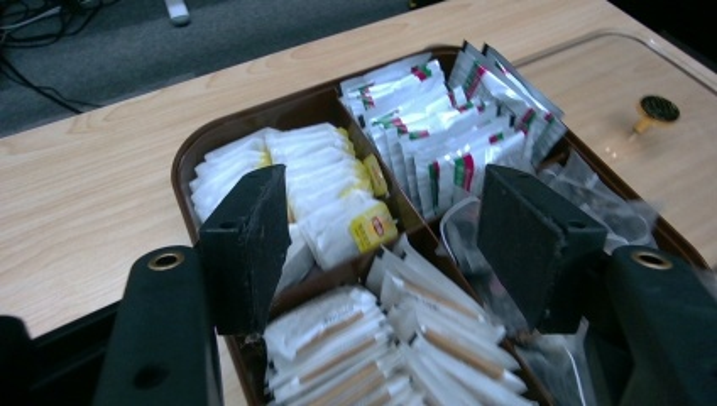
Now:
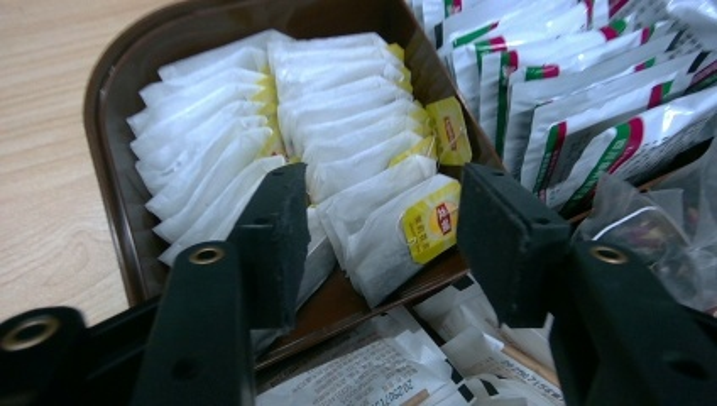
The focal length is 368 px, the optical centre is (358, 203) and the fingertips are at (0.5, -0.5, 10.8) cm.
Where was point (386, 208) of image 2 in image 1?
[339, 220]
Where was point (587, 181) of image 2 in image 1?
[455, 193]
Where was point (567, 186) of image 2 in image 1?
[442, 197]
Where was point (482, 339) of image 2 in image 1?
[393, 282]
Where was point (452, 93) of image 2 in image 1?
[371, 152]
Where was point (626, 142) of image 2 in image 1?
[464, 168]
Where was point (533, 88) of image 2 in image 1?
[414, 144]
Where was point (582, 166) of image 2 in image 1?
[447, 184]
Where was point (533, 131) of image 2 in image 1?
[417, 168]
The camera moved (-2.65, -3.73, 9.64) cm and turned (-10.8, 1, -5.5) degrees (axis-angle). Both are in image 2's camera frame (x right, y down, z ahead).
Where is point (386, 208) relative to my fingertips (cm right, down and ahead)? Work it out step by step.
In image 1: (339, 220)
Lens distortion: small
Corrected for the turn = (339, 220) rotated by (10.8, -1, 5.5) degrees = (334, 148)
Parallax in y = 148 - 208 = -60 px
Pixels from centre = 148 - 203 = -55 px
Depth = (focal length × move down - pixels from centre × move ahead) / parallax = (368 × (-3.73) - (-55) × 9.64) / (-60) = (-1372.64 - (-530.2)) / (-60) = -842.44 / (-60) = 14.0 cm
Right of the camera = (x - centre x) × depth / focal length = (386 - 358) × 14.0 / 368 = 1.1 cm
Down from the camera = (y - centre y) × depth / focal length = (208 - 203) × 14.0 / 368 = 0.2 cm
Offset = (right, down, depth) - fingertips = (1.1, 0.2, 14.0) - (0.5, -0.5, 10.8) = (0.6, 0.7, 3.2) cm
Between the fingers? no
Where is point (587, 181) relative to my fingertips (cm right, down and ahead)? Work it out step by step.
In image 1: (455, 193)
Lens distortion: small
Corrected for the turn = (455, 193) rotated by (10.8, -1, 5.5) degrees = (454, 132)
Parallax in x = 454 - 587 = -133 px
Pixels from centre = 454 - 358 = 96 px
Depth = (focal length × move right - pixels from centre × move ahead) / parallax = (368 × (-2.65) - 96 × 9.64) / (-133) = (-975.2 - 925.44) / (-133) = -1900.64 / (-133) = 14.3 cm
Right of the camera = (x - centre x) × depth / focal length = (587 - 358) × 14.3 / 368 = 8.9 cm
Down from the camera = (y - centre y) × depth / focal length = (181 - 203) × 14.3 / 368 = -0.9 cm
Offset = (right, down, depth) - fingertips = (8.9, -0.9, 14.3) - (0.5, -0.5, 10.8) = (8.4, -0.4, 3.5) cm
Between the fingers? no
